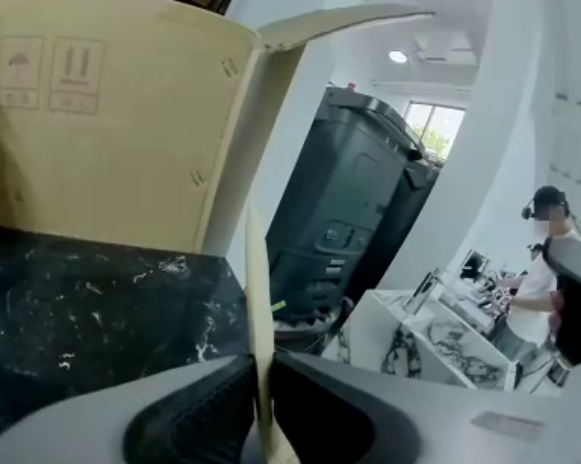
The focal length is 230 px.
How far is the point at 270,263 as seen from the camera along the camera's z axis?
0.83m

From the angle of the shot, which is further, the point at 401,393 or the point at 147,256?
the point at 147,256

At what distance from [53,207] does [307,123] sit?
1.746 ft

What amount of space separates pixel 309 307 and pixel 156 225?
882mm

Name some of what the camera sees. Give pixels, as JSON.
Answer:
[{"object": "packet", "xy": [257, 278]}]

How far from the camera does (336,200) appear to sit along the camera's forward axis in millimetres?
803

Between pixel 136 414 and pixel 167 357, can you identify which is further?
pixel 167 357

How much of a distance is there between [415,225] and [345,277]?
414mm

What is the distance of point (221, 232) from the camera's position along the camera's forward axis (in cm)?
61.8

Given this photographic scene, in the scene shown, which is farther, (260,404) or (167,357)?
(167,357)

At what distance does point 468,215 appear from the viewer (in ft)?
2.88

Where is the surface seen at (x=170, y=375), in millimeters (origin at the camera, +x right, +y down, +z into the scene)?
(-46, 58, 73)

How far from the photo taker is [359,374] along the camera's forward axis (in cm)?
8.3

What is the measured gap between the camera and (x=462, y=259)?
38.23 inches

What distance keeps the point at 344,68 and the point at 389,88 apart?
55.18 inches

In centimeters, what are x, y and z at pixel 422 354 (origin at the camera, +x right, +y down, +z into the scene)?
(30.9, 27.1, 45.3)

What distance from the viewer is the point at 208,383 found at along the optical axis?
0.235 ft

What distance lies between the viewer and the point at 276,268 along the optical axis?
828 millimetres
